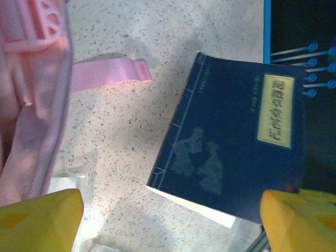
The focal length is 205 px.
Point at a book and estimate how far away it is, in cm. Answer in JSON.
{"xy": [236, 152], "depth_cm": 19.5}
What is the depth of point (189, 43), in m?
0.304
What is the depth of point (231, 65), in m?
0.257
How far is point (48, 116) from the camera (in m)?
0.116
